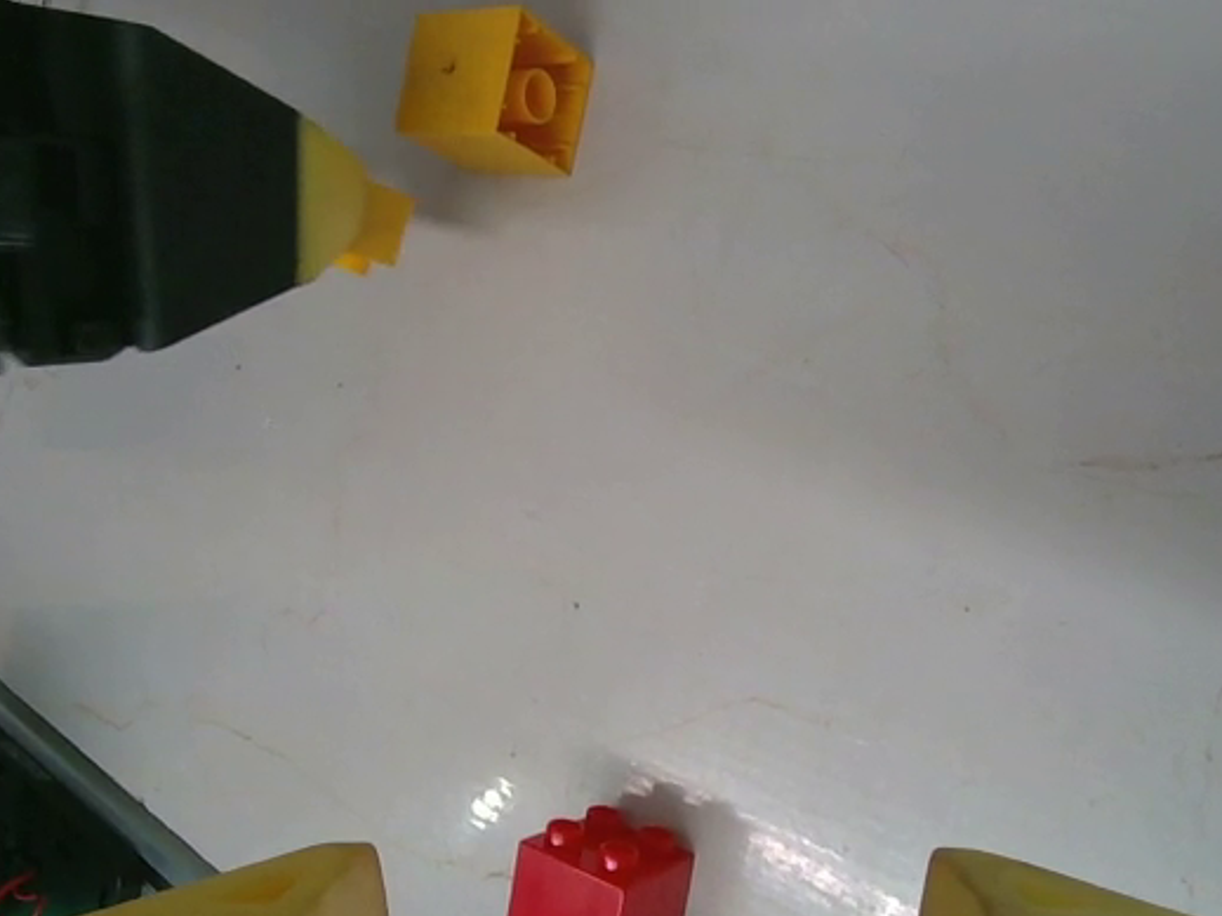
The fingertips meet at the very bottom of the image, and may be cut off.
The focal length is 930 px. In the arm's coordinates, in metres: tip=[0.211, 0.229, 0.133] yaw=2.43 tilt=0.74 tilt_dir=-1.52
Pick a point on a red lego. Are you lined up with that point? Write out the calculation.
Red lego: pixel (601, 884)
Where the gripper would land if lowered straight down: (958, 741)
Gap right in the image ≈ -0.071 m
Gap up in the image ≈ -0.034 m
Image right, in the arm's axes = (cos(yaw), sin(yaw)) = (cos(2.43), sin(2.43)) = (-0.757, 0.653)
Image up, in the arm's axes = (-sin(yaw), cos(yaw)) = (-0.653, -0.757)
Move = gap right * image right + gap up * image up = -0.071 * (-0.757, 0.653) + (-0.034) * (-0.653, -0.757) = (0.076, -0.021) m
New position = tip + move = (0.211, 0.229) + (0.076, -0.021) = (0.287, 0.208) m
Length of the move = sqrt(0.076^2 + (-0.021)^2) = 0.079 m
Lined up (within 0.02 m)? 0.079 >= 0.02, so no
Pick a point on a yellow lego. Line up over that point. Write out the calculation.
Yellow lego: pixel (495, 83)
Where the gripper would land if lowered straight down: (958, 741)
Gap right in the image ≈ -0.102 m
Gap up in the image ≈ 0.159 m
Image right, in the arm's axes = (cos(yaw), sin(yaw)) = (cos(2.43), sin(2.43)) = (-0.757, 0.653)
Image up, in the arm's axes = (-sin(yaw), cos(yaw)) = (-0.653, -0.757)
Move = gap right * image right + gap up * image up = -0.102 * (-0.757, 0.653) + 0.159 * (-0.653, -0.757) = (-0.027, -0.187) m
New position = tip + move = (0.211, 0.229) + (-0.027, -0.187) = (0.184, 0.042) m
Length of the move = sqrt((-0.027)^2 + (-0.187)^2) = 0.189 m
Already lined up (within 0.02 m)? 0.189 >= 0.02, so no
